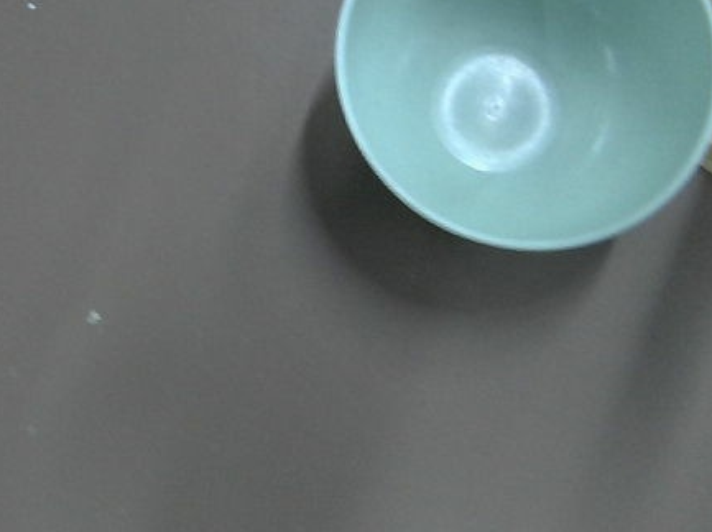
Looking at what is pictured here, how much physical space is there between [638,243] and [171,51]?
8.24 inches

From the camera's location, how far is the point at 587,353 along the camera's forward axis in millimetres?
309

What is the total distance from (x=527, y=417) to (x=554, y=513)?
0.038 meters

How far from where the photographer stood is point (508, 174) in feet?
1.018

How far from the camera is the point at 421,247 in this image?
313 millimetres

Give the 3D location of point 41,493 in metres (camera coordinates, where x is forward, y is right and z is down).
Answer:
(0.301, -0.127, 0.093)

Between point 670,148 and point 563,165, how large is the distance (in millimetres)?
40

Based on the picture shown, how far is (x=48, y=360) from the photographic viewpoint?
0.307 metres

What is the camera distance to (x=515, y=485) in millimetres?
303

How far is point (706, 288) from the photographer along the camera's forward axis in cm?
31.3

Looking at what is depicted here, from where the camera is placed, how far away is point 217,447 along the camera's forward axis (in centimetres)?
30.3

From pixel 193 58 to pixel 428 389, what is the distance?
0.170 meters

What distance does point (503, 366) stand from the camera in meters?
0.308

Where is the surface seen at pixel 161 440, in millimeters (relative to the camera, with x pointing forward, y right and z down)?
(304, -79, 71)

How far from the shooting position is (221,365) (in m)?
0.307

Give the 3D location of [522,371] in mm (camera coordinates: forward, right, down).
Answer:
(308, 66, 42)

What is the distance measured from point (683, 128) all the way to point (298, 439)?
0.611ft

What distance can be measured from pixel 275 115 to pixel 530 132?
105mm
